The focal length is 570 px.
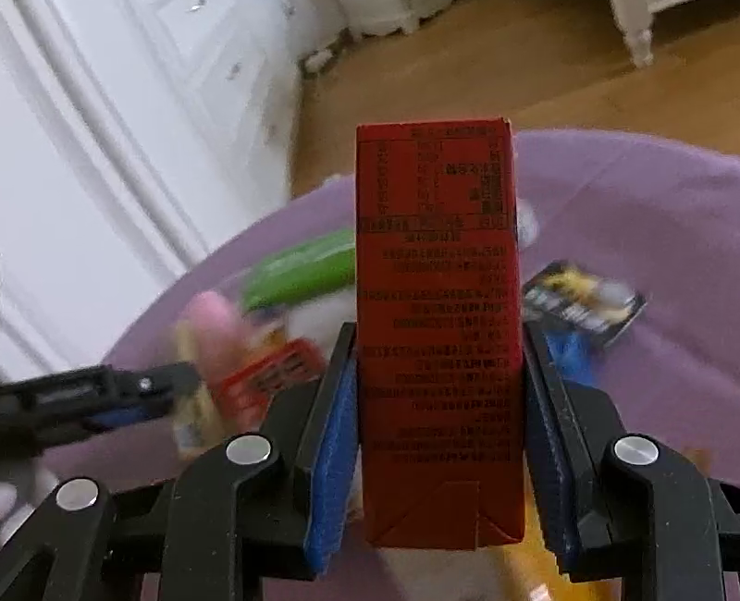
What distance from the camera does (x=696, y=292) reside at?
265 millimetres

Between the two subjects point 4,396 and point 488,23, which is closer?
point 4,396

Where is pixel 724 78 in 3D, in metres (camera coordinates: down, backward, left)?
(-0.593, -1.283, -0.983)

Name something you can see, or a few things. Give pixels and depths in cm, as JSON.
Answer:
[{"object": "upright red printed carton", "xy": [437, 330], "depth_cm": 10.9}]

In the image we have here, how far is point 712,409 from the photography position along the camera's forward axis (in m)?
0.22

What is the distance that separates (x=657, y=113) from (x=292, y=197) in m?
1.13

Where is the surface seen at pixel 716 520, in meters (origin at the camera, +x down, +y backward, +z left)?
(0.034, -0.067, -0.047)

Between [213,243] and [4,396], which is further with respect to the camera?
[213,243]

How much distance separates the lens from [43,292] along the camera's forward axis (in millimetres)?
616

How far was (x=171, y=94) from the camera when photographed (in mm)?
1104

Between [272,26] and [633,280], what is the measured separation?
7.822 ft

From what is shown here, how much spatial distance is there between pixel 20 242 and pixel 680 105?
1.49 m

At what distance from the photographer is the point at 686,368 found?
243mm

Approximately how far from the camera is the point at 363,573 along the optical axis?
245mm

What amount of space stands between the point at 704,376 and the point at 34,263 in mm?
684

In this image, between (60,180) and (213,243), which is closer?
(60,180)

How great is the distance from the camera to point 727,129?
3.790 feet

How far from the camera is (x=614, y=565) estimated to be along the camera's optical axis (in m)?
0.07
